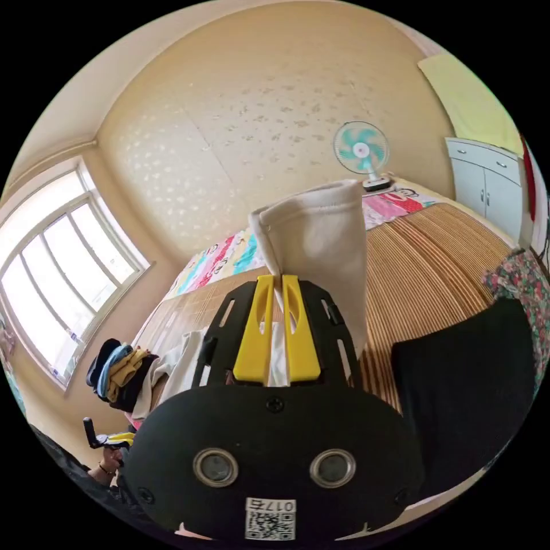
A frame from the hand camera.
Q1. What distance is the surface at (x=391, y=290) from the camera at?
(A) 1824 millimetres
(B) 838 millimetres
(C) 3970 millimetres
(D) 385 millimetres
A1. D

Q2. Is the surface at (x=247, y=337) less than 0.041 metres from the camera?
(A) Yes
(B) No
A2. B

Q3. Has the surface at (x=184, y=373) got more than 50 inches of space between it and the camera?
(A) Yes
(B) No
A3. B

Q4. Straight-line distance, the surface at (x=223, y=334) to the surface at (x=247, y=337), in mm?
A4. 12 millimetres

